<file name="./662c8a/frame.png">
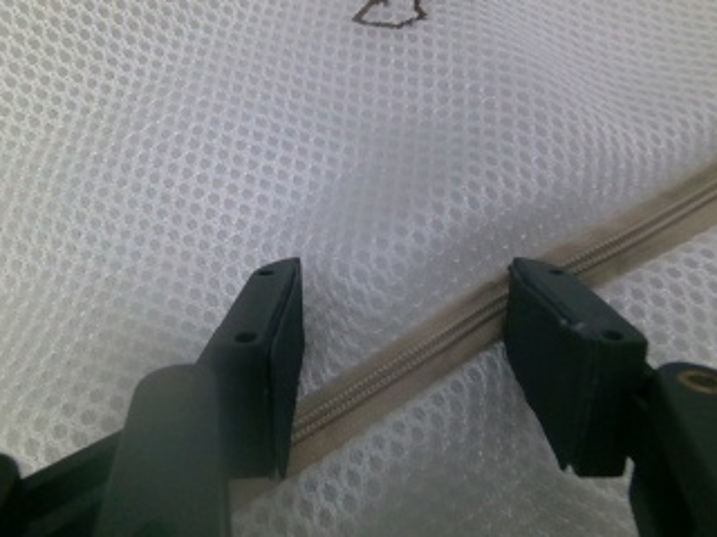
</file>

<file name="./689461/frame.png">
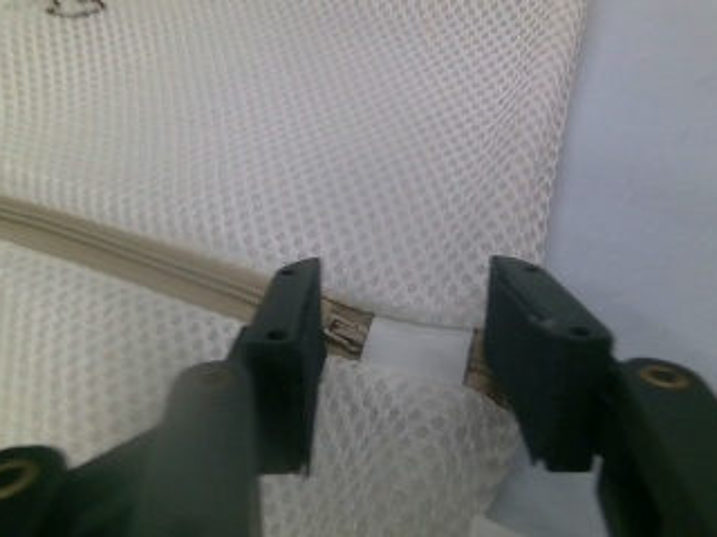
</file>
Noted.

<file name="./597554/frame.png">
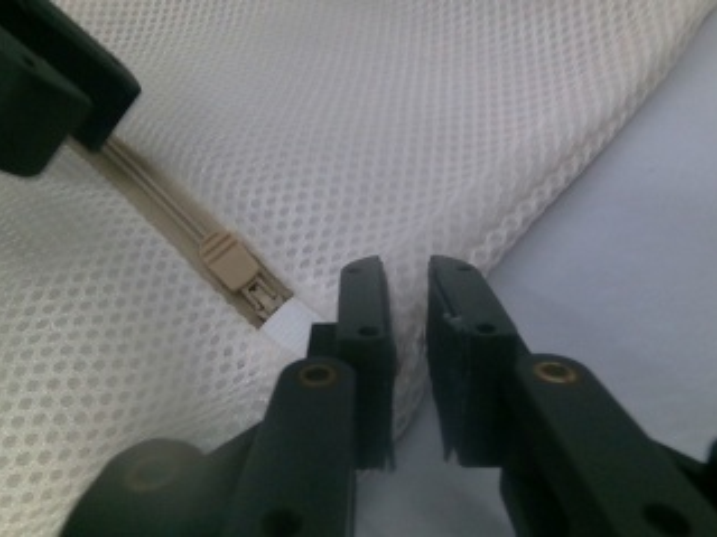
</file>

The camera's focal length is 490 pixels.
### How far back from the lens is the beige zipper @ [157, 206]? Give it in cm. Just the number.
13

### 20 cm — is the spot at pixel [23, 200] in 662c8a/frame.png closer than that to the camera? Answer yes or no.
Yes.

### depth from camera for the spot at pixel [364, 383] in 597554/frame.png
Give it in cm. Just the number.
7

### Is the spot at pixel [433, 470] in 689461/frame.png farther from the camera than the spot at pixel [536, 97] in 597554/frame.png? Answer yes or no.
No.

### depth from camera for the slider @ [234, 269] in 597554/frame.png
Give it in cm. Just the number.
11

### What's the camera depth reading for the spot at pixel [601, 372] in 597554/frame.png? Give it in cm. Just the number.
11

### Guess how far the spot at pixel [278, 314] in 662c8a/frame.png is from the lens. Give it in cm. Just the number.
8

